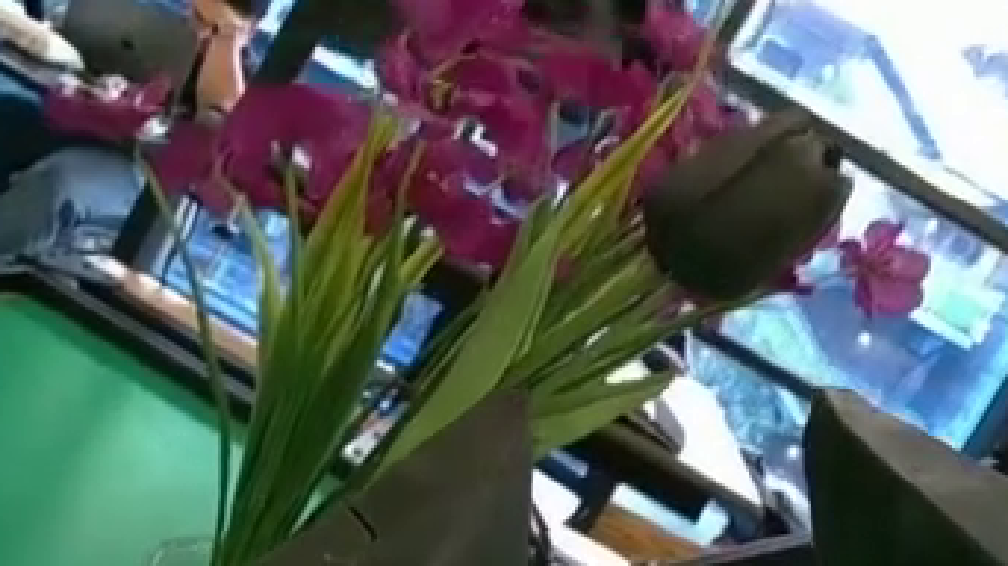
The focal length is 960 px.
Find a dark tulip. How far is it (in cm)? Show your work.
Position in the image: (741, 204)
Edges: (693, 152), (799, 258)
Apparent span = √((799 - 693)² + (258 - 152)²) = 150 px
Actual span ≈ 3.4 cm
Distance from the camera = focal length · actual span / apparent span = 960 · 3.4 / 150 = 21.8 cm
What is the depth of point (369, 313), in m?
0.23
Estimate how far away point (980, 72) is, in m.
3.58
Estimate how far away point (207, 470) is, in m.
0.64
